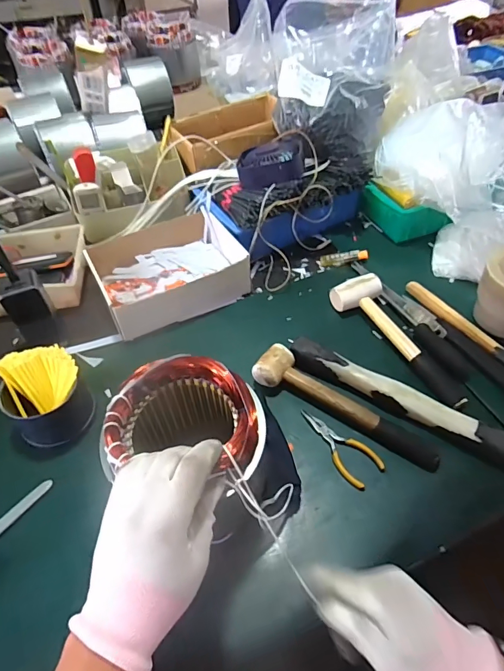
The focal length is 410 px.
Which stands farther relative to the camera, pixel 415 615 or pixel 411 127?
pixel 411 127

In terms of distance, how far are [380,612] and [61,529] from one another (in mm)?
358

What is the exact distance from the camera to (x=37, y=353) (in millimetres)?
548

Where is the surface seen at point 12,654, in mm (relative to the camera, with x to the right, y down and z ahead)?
(-234, 312, 402)

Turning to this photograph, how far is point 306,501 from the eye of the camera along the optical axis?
50.0cm

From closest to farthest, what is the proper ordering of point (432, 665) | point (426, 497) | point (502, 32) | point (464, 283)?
point (432, 665)
point (426, 497)
point (464, 283)
point (502, 32)

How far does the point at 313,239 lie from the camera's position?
85.3 cm

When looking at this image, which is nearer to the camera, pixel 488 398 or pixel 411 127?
pixel 488 398

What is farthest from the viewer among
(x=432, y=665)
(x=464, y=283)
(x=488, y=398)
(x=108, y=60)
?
(x=108, y=60)

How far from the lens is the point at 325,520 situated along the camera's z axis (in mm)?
488

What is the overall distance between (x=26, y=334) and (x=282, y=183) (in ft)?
1.60

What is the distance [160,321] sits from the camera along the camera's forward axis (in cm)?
67.9

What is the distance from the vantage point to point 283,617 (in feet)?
1.36

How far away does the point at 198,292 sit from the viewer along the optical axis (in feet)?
2.22

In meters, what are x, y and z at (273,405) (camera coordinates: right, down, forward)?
(0.030, 0.100, 0.583)

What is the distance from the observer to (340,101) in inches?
30.24

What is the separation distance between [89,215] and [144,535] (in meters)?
0.68

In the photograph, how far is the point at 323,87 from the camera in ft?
2.55

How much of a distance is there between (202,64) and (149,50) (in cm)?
19.4

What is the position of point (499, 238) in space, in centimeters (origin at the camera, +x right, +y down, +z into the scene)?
(42.7, -16.7, 71.2)

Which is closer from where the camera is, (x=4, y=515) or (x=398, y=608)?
(x=398, y=608)

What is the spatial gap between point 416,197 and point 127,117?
0.64 m

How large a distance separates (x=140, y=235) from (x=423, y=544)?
0.68 m
